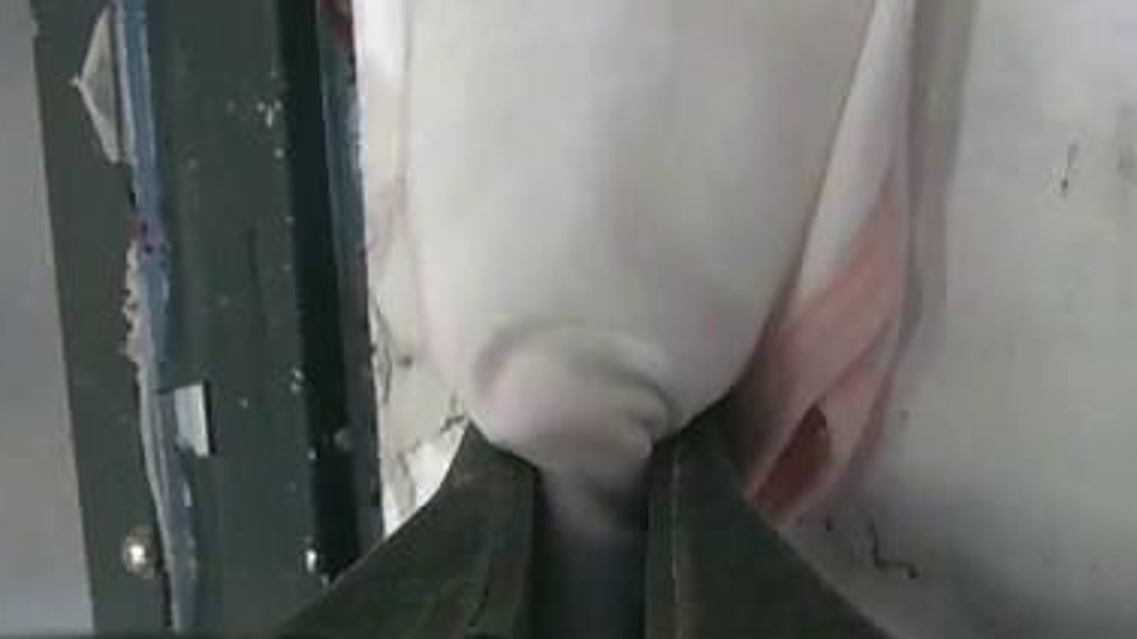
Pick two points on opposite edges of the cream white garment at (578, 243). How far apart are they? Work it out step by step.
Physical size ~ 4.6 cm
Edges: (415, 256), (866, 222)
Size in pixels = sqrt((866 - 415)**2 + (256 - 222)**2) = 452 px
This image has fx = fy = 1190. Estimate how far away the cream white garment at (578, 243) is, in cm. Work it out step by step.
Distance = focal length * physical size / size in pixels = 1190 * 4.6 / 452 = 12.1 cm
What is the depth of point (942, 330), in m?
0.126
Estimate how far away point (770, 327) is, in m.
0.125
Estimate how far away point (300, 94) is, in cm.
22.8
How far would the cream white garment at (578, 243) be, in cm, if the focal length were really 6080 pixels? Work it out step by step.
Distance = focal length * physical size / size in pixels = 6080 * 4.6 / 452 = 61.9 cm
